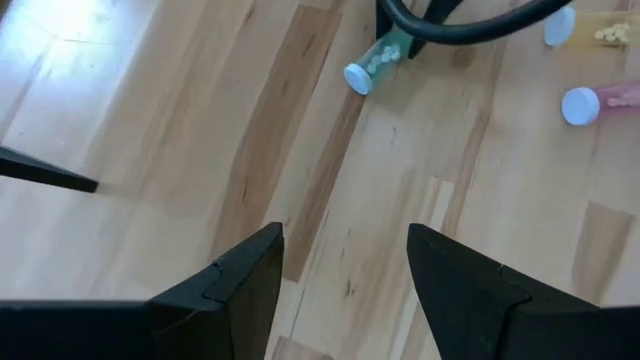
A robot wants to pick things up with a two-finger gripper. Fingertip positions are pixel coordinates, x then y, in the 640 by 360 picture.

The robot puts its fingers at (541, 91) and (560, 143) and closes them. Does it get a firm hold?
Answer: No

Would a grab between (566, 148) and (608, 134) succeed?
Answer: No

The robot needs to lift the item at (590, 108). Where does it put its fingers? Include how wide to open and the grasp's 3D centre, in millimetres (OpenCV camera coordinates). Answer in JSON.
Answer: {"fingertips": [[559, 73], [587, 151]], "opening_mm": 65, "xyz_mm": [189, -54, 242]}

